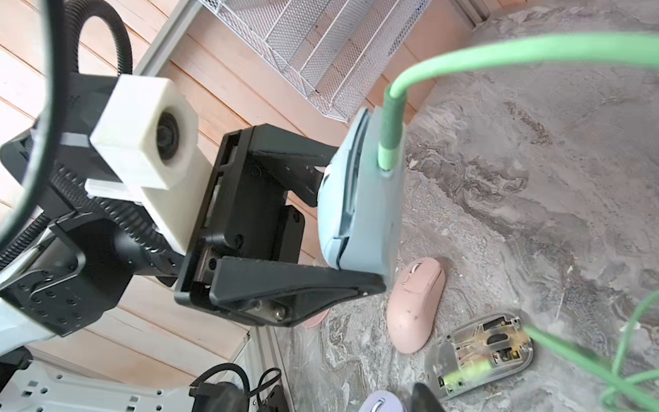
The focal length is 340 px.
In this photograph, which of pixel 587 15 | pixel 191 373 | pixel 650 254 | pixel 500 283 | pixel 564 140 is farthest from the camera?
pixel 191 373

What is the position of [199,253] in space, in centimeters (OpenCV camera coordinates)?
(-6.8, 2.3, 17.8)

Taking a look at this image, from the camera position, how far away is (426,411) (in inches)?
3.15

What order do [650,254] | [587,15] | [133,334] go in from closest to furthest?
[650,254]
[587,15]
[133,334]

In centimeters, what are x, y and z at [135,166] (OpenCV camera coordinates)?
(-7.5, -1.4, 13.2)

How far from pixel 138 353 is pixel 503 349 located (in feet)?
2.33

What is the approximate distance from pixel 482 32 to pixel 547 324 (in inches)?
21.58

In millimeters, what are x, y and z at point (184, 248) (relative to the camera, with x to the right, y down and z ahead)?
(-76, 21, 178)

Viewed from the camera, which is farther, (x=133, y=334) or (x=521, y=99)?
(x=133, y=334)

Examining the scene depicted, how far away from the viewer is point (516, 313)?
1.071 feet

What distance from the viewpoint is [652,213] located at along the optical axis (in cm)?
28.2

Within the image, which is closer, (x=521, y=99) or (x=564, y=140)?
(x=564, y=140)

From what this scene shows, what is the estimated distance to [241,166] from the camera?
186 millimetres

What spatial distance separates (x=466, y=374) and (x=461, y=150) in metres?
0.31

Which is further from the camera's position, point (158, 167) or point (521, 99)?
point (521, 99)

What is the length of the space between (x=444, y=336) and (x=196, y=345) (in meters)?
0.59

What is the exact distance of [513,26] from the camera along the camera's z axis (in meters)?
0.58

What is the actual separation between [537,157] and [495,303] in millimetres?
172

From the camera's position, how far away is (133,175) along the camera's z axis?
0.452 feet

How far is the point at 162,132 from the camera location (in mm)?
131

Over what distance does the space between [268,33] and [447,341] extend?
0.46 meters

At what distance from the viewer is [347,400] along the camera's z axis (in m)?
0.44

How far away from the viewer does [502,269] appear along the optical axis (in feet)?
1.19
